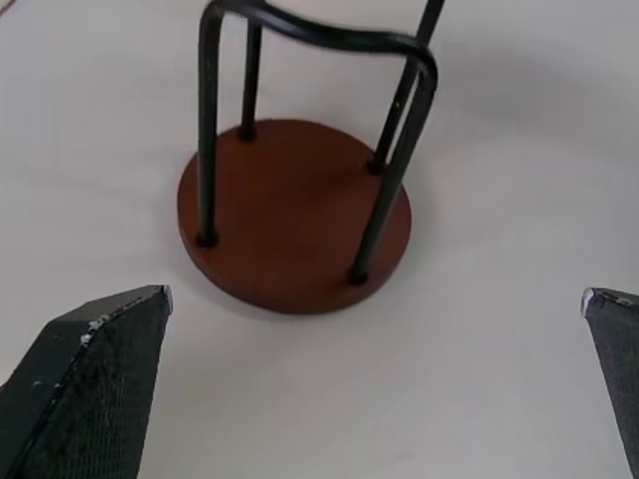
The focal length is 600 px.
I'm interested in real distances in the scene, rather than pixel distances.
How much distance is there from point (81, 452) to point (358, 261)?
0.17m

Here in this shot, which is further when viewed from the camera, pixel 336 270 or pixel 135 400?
pixel 336 270

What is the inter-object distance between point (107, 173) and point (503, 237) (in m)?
0.18

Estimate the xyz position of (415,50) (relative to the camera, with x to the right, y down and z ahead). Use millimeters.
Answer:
(24, -48, 153)

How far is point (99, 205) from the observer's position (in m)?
0.25

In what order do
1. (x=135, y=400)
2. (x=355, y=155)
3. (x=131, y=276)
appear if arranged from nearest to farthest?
(x=135, y=400)
(x=131, y=276)
(x=355, y=155)

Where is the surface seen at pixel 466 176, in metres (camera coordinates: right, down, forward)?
(0.071, -0.030, 0.292)

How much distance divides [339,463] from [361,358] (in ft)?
0.13

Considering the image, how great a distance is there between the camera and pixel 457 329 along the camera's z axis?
0.791ft

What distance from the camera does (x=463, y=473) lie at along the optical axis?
208 millimetres

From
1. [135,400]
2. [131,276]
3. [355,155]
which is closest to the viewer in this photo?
[135,400]

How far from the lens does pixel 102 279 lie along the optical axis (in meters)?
0.23

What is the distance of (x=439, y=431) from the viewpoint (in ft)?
0.71

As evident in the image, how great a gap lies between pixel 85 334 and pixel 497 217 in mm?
236

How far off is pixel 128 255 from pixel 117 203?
0.085 ft

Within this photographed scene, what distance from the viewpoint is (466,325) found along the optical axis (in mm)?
243

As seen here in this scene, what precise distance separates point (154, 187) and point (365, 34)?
0.14 metres

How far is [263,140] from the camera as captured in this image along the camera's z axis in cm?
27.4

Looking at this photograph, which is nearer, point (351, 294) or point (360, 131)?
point (351, 294)

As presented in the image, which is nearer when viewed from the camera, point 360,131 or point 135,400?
point 135,400

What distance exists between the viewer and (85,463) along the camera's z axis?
0.07 metres

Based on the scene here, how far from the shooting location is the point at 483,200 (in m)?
0.28

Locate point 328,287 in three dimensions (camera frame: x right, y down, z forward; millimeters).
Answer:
(4, 19, 235)
